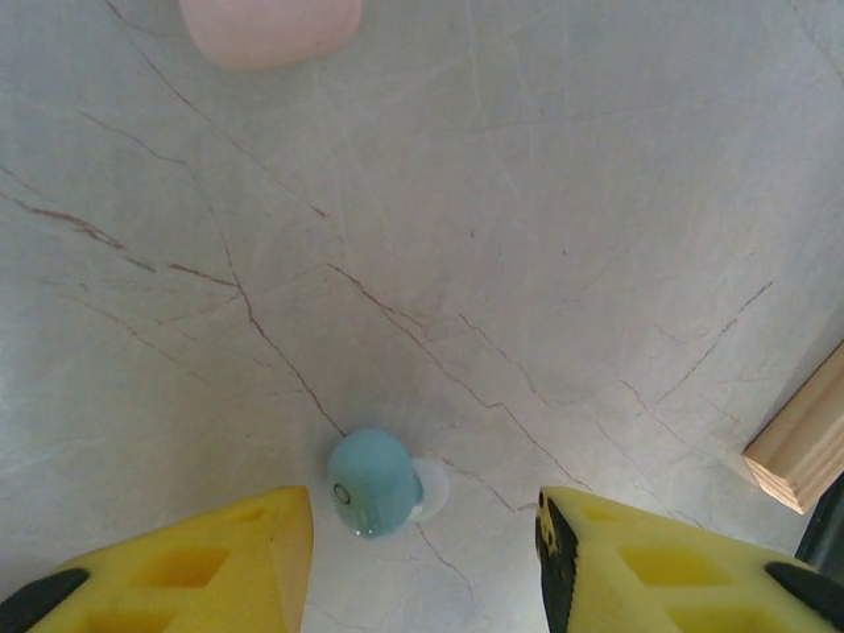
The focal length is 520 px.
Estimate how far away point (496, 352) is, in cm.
10.8
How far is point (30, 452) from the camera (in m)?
0.077
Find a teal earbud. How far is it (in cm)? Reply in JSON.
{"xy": [372, 482], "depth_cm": 9.1}
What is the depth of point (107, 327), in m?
0.075
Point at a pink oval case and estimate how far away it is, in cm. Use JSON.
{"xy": [271, 24], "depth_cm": 6.3}
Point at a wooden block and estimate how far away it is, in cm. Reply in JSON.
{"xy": [798, 447], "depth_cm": 15.8}
